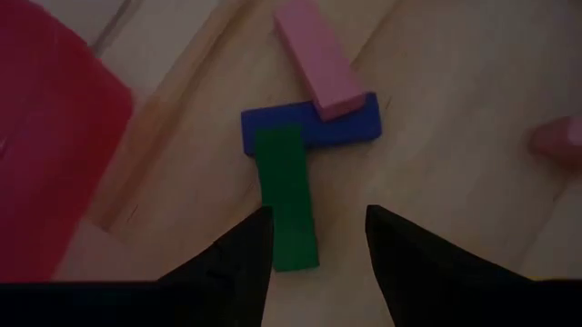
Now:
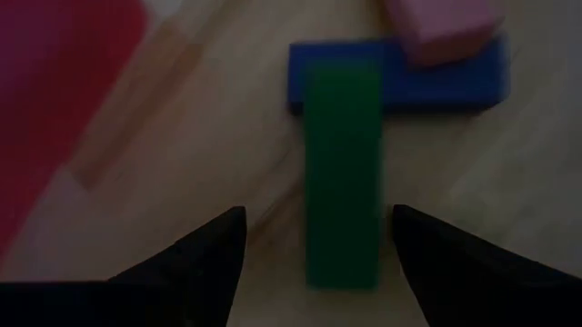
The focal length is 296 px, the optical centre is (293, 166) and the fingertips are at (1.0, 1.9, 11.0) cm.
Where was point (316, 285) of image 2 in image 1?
[280, 270]
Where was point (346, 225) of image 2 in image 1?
[292, 228]
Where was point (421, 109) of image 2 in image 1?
[331, 145]
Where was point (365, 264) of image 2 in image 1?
[306, 251]
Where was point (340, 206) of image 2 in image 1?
[286, 217]
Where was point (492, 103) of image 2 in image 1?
[375, 136]
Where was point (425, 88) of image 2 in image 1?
[331, 133]
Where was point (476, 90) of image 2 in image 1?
[363, 130]
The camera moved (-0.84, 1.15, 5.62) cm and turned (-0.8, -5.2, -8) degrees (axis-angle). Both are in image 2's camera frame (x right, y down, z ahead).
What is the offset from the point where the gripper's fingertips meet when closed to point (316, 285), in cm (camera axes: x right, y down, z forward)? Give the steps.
Same point in image 1: (280, 270)
Lens distortion: small
Corrected for the turn = (280, 270) rotated by (0.8, 5.2, 8) degrees = (293, 264)
Parallax in x = 293 − 316 = -23 px
Pixels from centre = 293 − 293 = 0 px
Depth = (focal length × move right − pixels from centre × move ahead) ÷ parallax = (296 × (-0.84) − 0 × 5.62) ÷ (-23) = (-248.64 − 0) ÷ (-23) = -248.64 ÷ (-23) = 10.8 cm
Right of the camera = (x − centre x) × depth ÷ focal length = (316 − 293) × 10.8 ÷ 296 = 0.8 cm
Down from the camera = (y − centre y) × depth ÷ focal length = (285 − 166) × 10.8 ÷ 296 = 4.3 cm
Offset = (right, down, depth) − fingertips = (0.8, 4.3, 10.8) − (1.0, 1.9, 11.0) = (-0.2, 2.4, -0.2) cm
Between the fingers? no
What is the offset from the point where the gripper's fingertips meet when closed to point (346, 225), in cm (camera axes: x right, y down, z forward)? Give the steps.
Same point in image 1: (292, 228)
Lens distortion: small
Corrected for the turn = (292, 228) rotated by (0.8, 5.2, 8) degrees = (310, 225)
Parallax in x = 310 − 346 = -36 px
Pixels from centre = 310 − 293 = 17 px
Depth = (focal length × move right − pixels from centre × move ahead) ÷ parallax = (296 × (-0.84) − 17 × 5.62) ÷ (-36) = (-248.64 − 95.54) ÷ (-36) = -344.18 ÷ (-36) = 9.6 cm
Right of the camera = (x − centre x) × depth ÷ focal length = (346 − 293) × 9.6 ÷ 296 = 1.7 cm
Down from the camera = (y − centre y) × depth ÷ focal length = (225 − 166) × 9.6 ÷ 296 = 1.9 cm
Offset = (right, down, depth) − fingertips = (1.7, 1.9, 9.6) − (1.0, 1.9, 11.0) = (0.7, 0.0, -1.4) cm
Between the fingers? yes
